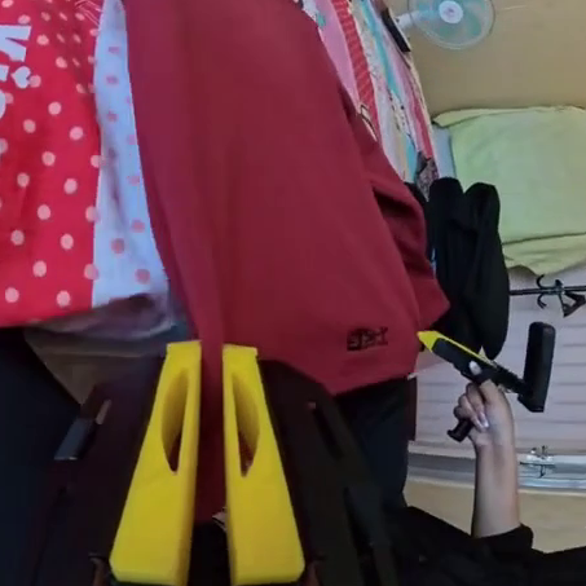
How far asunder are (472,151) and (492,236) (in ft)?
6.108

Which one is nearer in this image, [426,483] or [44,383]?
[44,383]

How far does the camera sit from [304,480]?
7.4cm

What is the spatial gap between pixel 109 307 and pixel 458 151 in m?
2.603

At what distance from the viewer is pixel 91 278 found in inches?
7.58

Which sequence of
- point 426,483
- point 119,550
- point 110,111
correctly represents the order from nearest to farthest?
point 119,550 → point 110,111 → point 426,483

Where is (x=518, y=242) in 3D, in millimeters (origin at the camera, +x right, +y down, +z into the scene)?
(1447, -360, 2152)

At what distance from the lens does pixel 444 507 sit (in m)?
1.595

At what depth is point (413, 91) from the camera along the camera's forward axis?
4.582 ft

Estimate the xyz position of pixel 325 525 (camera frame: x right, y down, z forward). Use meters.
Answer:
(0.008, 0.046, 0.064)

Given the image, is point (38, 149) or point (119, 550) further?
point (38, 149)

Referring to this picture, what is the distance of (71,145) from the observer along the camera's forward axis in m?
0.184

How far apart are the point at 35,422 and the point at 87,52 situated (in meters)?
0.256

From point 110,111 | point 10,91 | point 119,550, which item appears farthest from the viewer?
point 110,111

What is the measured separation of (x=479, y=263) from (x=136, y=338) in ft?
2.292

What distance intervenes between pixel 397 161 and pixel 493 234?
0.989ft

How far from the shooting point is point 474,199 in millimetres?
782

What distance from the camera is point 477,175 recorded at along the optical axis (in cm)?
220.0

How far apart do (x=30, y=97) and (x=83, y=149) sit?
4.7cm

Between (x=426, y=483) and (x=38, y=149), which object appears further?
(x=426, y=483)

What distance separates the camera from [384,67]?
106.5 cm

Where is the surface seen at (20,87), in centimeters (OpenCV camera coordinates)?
(-14.8, -12.8, 15.6)

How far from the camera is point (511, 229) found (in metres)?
2.121
